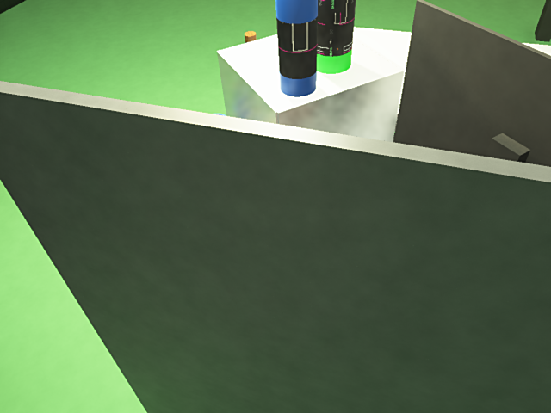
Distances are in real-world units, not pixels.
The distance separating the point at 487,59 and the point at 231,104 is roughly 23.8 inches.
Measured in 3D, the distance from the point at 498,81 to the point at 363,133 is 13.8 inches.
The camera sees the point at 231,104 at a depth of 44.9 inches.
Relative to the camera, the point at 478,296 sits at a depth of 18.9 inches.
